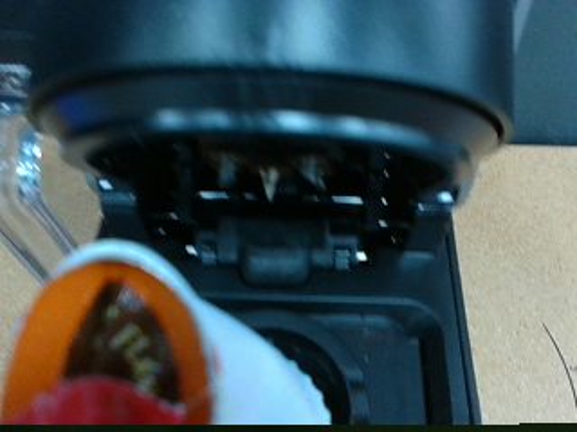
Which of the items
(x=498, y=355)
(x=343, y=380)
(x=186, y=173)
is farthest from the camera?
(x=498, y=355)

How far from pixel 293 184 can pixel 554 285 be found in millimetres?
370

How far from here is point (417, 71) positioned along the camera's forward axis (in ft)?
0.283

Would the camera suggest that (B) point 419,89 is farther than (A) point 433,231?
No

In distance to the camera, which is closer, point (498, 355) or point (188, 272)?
point (188, 272)

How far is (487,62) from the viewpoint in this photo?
0.315 feet

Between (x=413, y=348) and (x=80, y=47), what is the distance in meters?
0.129

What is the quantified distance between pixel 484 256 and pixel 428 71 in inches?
16.83

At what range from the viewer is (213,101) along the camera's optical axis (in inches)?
3.35

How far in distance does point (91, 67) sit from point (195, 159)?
0.093 meters

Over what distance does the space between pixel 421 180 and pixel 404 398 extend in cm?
6.6

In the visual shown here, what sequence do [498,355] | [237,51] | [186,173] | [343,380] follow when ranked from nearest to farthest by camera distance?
[237,51], [343,380], [186,173], [498,355]

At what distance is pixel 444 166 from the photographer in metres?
0.114

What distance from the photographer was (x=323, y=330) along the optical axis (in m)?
0.167

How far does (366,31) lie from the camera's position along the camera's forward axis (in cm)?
8.4

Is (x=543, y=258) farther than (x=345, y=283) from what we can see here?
Yes

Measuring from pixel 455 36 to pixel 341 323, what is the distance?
107 millimetres

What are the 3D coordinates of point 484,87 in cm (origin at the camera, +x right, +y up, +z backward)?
(3.2, 2.2, -9.5)

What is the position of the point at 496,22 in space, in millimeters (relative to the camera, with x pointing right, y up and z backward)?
(36, 35, -100)

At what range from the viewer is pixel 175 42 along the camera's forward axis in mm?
83

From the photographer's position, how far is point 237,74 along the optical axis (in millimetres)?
82

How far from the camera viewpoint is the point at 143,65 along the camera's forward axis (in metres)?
0.085

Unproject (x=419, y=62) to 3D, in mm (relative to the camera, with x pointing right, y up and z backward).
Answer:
(19, 24, -87)
